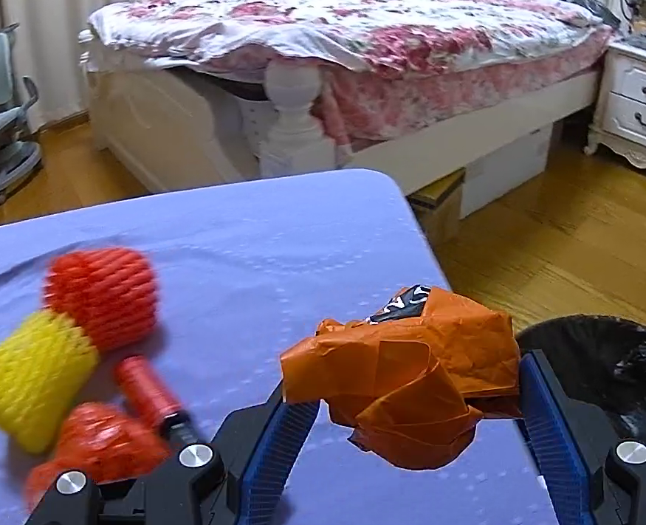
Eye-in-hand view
[request] What's the depth to the point at (421, 204)?
[reply] 110.7cm.
[request] From the camera, how far is the point at (269, 430)?
[reply] 8.8cm.
[request] How far is the point at (281, 396) from where the picture was taken?
[reply] 9.8cm.
